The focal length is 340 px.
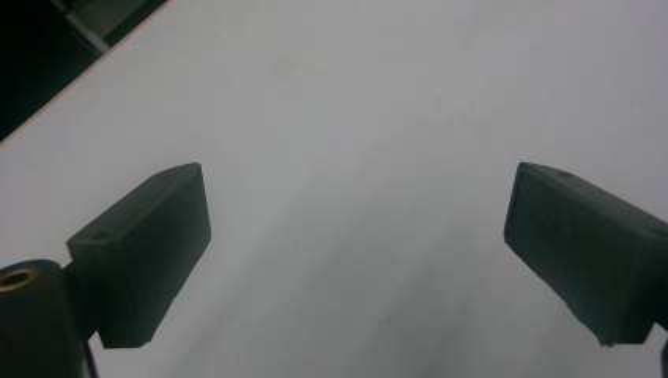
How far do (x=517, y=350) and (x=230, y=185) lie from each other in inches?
6.41

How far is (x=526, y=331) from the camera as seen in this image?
12.4 cm

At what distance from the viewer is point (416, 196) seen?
6.52 inches

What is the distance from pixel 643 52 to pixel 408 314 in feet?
0.582

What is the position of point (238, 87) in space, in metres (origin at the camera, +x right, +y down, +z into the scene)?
(-0.069, -0.075, 0.251)

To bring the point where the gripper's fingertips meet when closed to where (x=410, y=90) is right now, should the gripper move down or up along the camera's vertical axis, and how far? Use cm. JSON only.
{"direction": "up", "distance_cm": 6.5}

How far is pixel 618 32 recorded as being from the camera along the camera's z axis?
0.183 metres

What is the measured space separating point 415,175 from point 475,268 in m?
0.053

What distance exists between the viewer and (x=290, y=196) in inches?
7.36

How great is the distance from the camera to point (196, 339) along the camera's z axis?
159 millimetres

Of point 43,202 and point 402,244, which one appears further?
point 43,202

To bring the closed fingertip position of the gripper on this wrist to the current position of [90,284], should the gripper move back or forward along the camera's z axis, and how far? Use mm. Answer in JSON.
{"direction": "back", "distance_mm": 50}

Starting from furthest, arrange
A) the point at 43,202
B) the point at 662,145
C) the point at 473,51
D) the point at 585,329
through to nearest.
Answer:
the point at 43,202, the point at 473,51, the point at 662,145, the point at 585,329

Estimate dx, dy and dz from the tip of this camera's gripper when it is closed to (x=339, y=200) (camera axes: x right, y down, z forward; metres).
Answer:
(-0.007, 0.000, 0.064)

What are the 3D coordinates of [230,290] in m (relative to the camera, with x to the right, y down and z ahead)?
(-0.050, 0.050, 0.167)

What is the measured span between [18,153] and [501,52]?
386 millimetres

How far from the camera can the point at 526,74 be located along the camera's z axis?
0.185 m

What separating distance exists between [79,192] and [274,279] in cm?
17.5

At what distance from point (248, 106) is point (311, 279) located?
5.35 inches

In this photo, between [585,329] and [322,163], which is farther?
[322,163]

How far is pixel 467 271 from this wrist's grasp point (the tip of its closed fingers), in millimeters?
60

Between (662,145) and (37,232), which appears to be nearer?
(662,145)

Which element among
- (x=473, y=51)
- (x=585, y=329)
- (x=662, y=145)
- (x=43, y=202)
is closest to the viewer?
(x=585, y=329)

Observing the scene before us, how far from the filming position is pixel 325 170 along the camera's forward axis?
0.189 m

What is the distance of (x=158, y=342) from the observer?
163 millimetres

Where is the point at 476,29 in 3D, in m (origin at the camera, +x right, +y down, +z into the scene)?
(0.091, -0.101, 0.215)

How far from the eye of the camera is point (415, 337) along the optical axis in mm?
134
